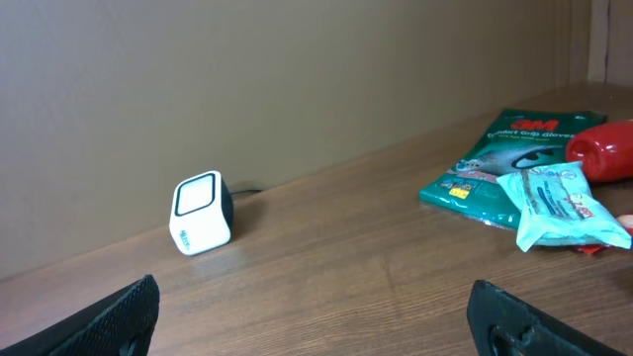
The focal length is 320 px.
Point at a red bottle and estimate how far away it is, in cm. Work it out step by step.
Position in the image: (600, 146)
Edges: (599, 126), (599, 181)
Size in the image = 181 - 126 = 55 px
Real size ≈ 6.0 cm
Depth = focal length × real size / size in the image = 320 × 6.0 / 55 = 34.9 cm
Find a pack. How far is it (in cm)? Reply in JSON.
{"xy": [521, 143], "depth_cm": 45.5}
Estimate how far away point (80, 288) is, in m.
0.55
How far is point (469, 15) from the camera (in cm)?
54.1
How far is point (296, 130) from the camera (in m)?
0.60
